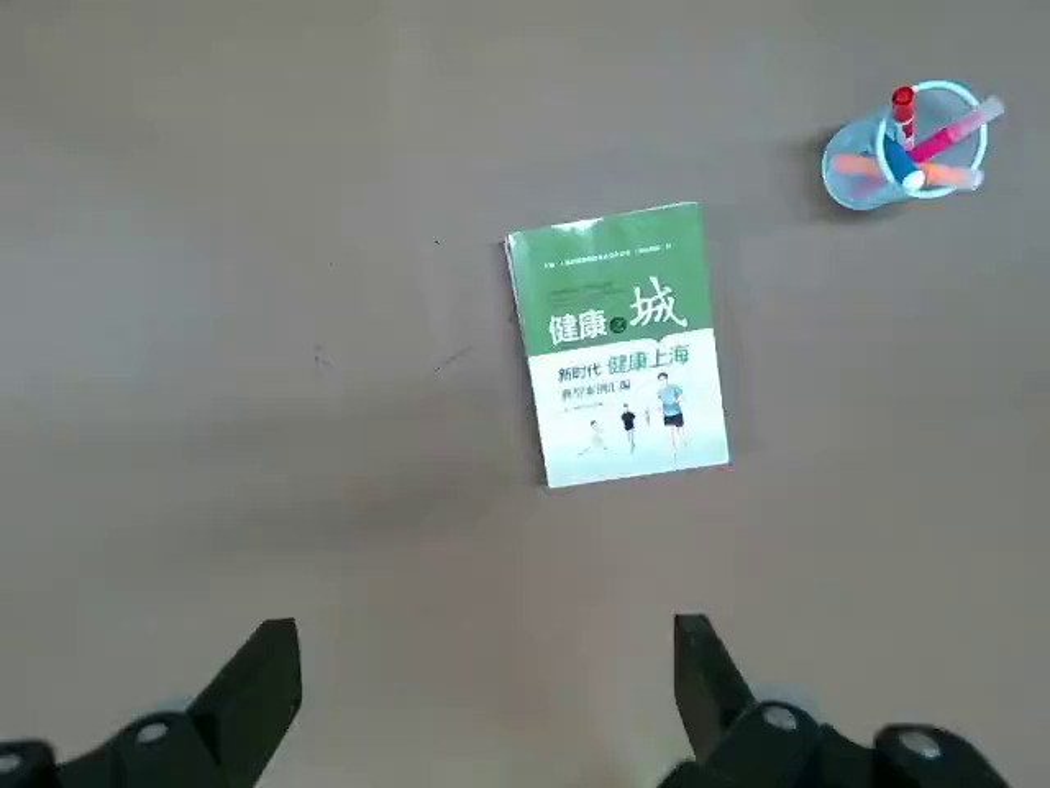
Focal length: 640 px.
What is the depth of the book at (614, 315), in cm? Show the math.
True span ≈ 23.8 cm
Edges: (601, 219), (636, 474)
Span in the image = sqrt((636 - 601)^2 + (474 - 219)^2) = 257 px
Depth = focal length * true span / span in the image = 640 * 23.8 / 257 = 59.3 cm
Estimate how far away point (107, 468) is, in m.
0.637
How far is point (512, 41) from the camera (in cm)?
58.3
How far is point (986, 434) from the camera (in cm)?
64.2
